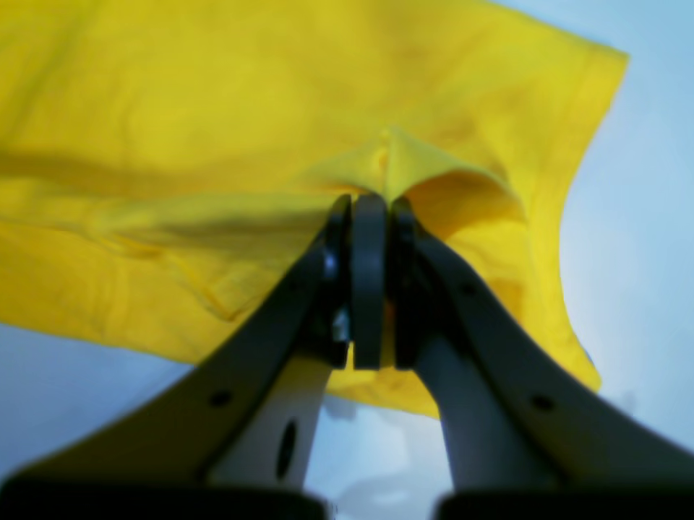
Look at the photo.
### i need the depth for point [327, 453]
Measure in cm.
23.9

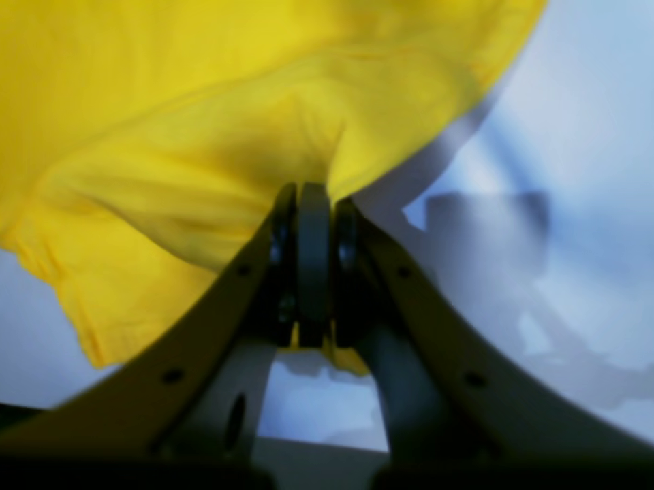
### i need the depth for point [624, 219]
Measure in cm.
13.1

